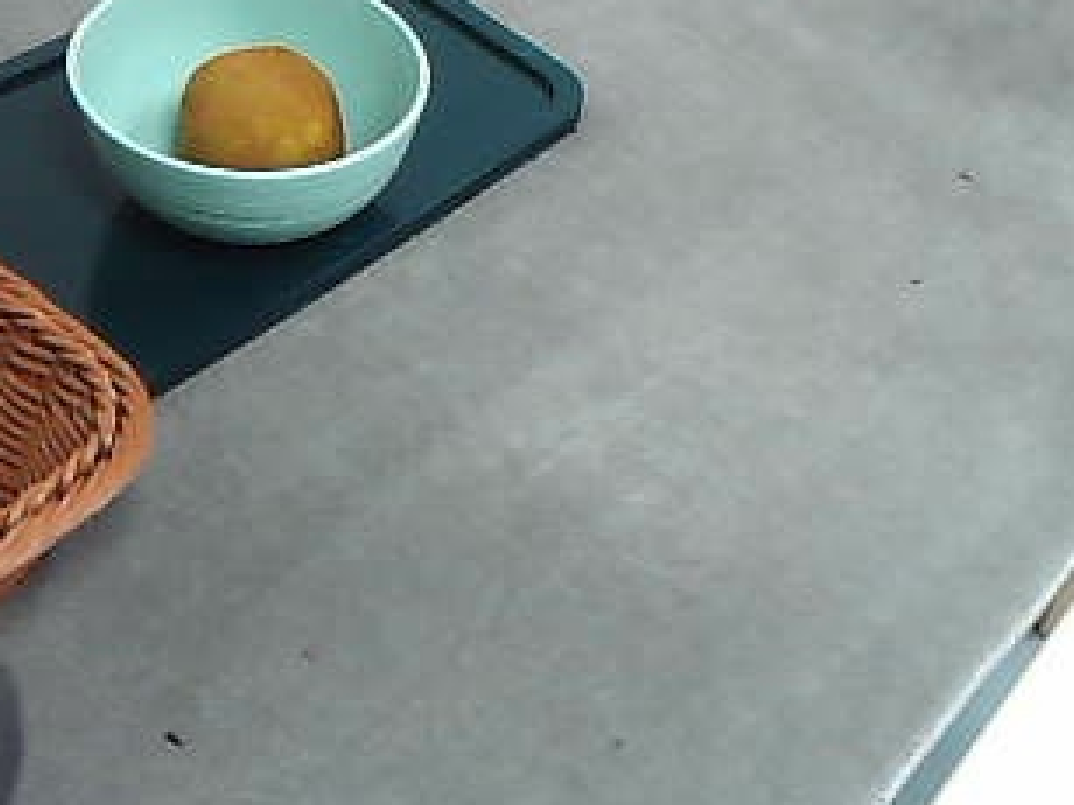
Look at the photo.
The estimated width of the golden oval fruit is 5 centimeters.
